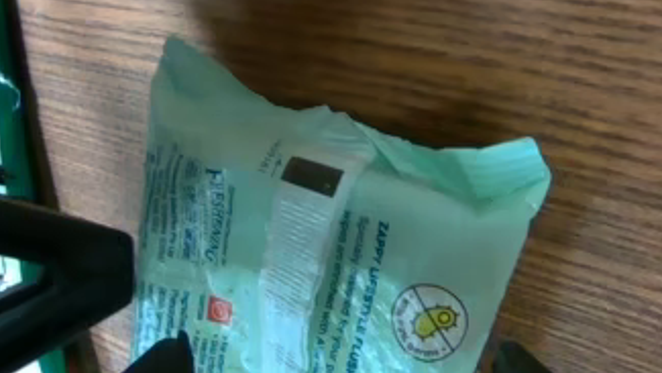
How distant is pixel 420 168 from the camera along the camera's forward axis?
11.1 centimetres

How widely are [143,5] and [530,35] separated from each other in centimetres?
10.0

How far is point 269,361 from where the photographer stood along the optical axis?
124 mm

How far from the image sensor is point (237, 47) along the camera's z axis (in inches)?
6.03

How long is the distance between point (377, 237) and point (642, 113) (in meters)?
0.05

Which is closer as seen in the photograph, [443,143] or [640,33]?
[640,33]

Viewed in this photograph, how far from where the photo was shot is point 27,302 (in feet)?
0.42

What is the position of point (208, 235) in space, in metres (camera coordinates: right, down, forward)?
(-0.023, 0.009, 0.126)

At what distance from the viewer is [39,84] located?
19.4 centimetres

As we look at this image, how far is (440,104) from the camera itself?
129 millimetres

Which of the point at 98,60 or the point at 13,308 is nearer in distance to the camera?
the point at 13,308

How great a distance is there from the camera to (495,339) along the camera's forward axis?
132 millimetres

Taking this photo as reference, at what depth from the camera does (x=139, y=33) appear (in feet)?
0.55

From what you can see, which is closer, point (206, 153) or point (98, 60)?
point (206, 153)

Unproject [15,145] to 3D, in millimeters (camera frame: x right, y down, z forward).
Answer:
(-93, -12, 195)

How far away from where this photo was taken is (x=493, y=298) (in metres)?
0.11

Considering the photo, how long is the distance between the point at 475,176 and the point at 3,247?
0.08m

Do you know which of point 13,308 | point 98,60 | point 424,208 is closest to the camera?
point 424,208

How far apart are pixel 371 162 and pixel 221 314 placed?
0.04 metres

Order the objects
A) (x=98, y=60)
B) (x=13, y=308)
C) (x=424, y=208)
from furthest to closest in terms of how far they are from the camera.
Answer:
(x=98, y=60) > (x=13, y=308) > (x=424, y=208)

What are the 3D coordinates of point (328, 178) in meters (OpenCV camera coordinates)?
(0.000, -0.002, 0.111)

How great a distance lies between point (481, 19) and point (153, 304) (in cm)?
8.7

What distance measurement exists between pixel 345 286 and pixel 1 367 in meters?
0.07
